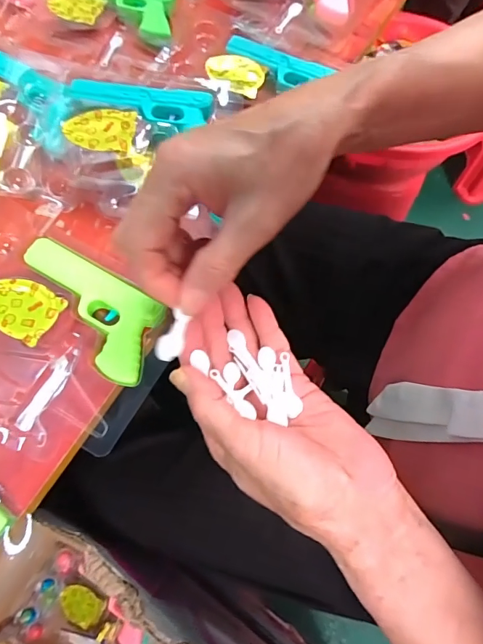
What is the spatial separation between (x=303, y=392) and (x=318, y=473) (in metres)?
0.057

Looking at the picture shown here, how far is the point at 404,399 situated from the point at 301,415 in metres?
0.124

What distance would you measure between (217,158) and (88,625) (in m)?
0.584

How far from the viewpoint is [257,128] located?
0.671 feet

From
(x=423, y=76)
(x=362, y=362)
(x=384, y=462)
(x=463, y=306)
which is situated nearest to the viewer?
(x=384, y=462)

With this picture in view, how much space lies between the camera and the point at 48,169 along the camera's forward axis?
1.086 ft

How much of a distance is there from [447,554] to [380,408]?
13.5cm

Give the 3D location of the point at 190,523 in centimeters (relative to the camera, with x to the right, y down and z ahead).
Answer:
(-4.9, 19.4, 39.6)

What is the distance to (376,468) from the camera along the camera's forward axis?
0.713 feet

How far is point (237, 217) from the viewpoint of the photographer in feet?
0.702

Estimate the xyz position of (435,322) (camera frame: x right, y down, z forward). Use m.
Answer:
(0.165, 0.000, 0.362)

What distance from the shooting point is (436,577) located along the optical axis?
208mm

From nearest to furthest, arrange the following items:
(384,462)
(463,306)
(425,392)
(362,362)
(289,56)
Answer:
1. (384,462)
2. (425,392)
3. (463,306)
4. (289,56)
5. (362,362)

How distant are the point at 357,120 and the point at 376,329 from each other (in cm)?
30.0

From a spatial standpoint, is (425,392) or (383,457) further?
(425,392)

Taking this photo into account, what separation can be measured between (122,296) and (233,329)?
0.082 metres

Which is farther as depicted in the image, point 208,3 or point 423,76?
point 208,3

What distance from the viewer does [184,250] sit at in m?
0.252

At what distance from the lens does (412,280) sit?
1.531 feet

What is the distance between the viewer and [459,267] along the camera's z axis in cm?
41.3

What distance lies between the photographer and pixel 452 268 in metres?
0.421

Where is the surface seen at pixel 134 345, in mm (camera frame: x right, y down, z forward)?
(-71, 16, 277)

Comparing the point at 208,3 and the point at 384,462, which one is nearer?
the point at 384,462
